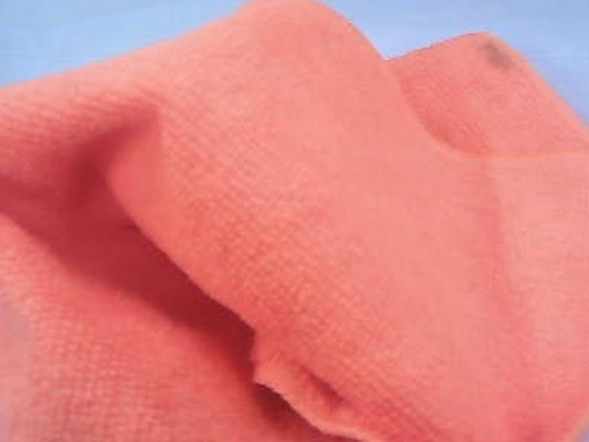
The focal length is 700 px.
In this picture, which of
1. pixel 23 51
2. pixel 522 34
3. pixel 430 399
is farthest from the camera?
pixel 23 51

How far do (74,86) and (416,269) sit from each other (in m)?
0.08

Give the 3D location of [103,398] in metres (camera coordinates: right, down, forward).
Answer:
(-0.038, 0.035, 0.138)

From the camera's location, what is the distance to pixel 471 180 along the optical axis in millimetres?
197

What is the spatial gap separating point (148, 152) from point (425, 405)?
2.93 inches

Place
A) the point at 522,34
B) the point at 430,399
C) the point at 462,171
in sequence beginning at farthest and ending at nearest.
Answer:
the point at 522,34
the point at 462,171
the point at 430,399

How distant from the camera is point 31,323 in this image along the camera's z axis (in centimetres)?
14.1

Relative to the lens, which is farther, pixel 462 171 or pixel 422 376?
pixel 462 171

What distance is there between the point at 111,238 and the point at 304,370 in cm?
5.5

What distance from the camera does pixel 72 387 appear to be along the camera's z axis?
13.7 centimetres

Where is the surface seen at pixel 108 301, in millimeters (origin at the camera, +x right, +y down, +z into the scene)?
(-41, 18, 152)

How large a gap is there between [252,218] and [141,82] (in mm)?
35

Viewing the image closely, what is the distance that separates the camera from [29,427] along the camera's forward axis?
137 mm

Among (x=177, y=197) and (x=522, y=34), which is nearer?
(x=177, y=197)

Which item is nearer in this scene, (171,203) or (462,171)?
(171,203)

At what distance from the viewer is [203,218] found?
0.14 m

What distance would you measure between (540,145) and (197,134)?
0.12 meters

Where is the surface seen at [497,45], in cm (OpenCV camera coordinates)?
(6.8, -5.9, 23.4)

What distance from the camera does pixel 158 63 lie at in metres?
0.14

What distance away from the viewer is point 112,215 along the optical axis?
0.527 ft

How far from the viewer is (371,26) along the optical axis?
0.28 m

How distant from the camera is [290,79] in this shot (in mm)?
157

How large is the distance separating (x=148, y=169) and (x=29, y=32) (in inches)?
7.96
